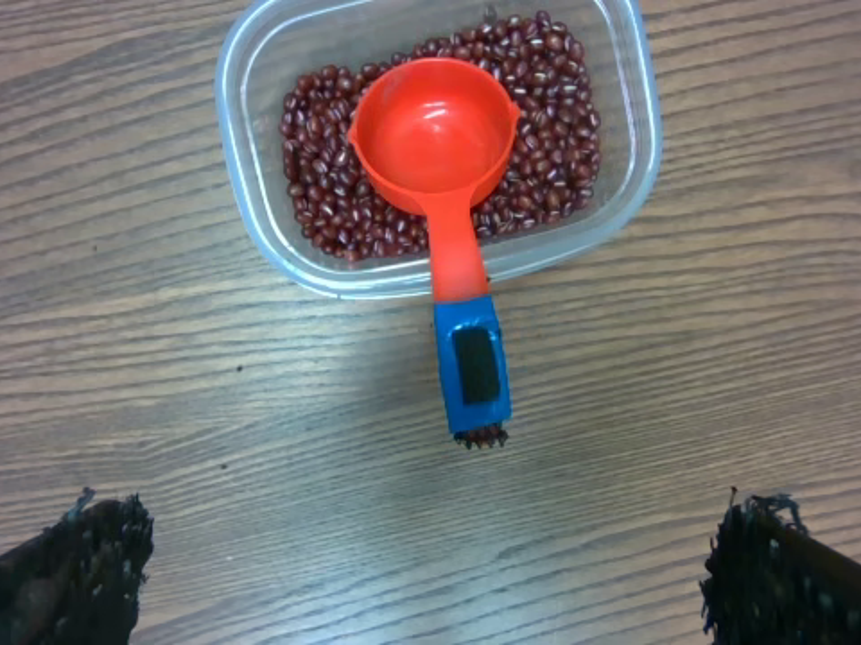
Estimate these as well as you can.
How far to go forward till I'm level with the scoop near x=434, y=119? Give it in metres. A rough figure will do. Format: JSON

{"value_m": 0.19}

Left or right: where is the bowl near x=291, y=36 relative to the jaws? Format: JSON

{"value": "left"}

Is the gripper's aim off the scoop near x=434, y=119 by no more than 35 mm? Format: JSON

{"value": false}

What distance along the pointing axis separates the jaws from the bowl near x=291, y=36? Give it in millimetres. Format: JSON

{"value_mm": 172}

